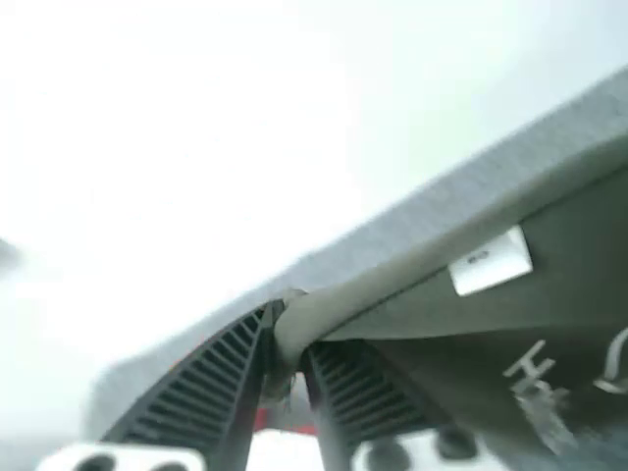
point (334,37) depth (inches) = 18
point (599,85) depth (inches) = 20
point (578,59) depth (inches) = 20
